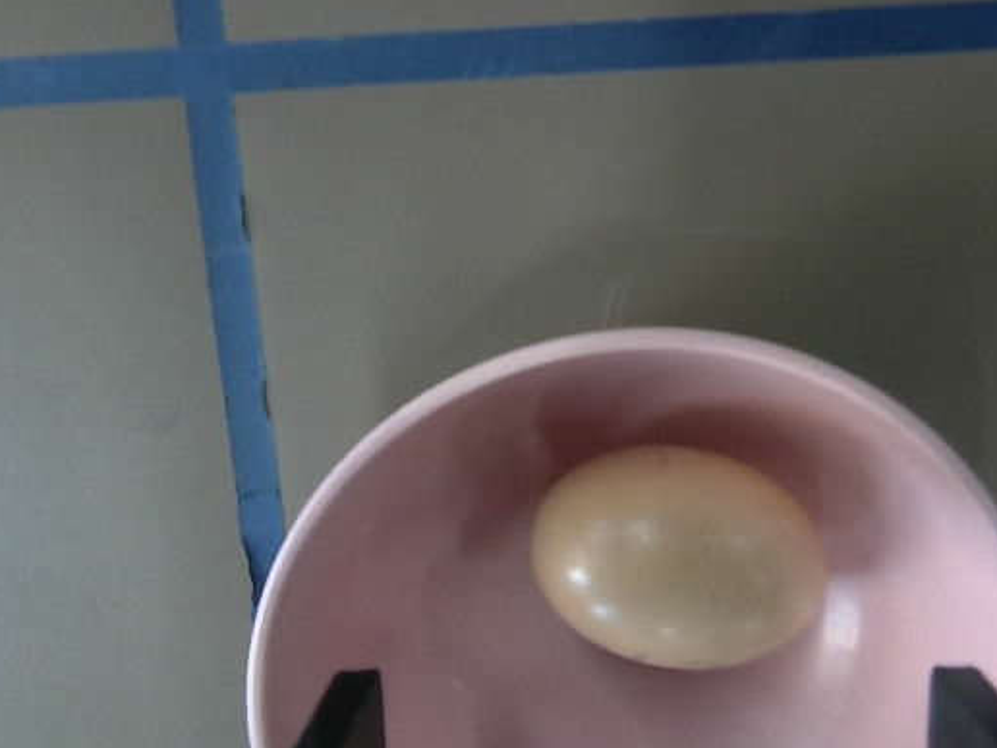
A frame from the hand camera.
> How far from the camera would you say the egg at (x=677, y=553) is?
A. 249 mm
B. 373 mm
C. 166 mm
C
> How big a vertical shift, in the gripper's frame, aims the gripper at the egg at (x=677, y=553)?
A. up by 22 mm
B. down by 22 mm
A
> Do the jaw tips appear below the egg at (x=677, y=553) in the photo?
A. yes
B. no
A
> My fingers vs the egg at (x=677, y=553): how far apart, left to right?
Right by 5 mm.
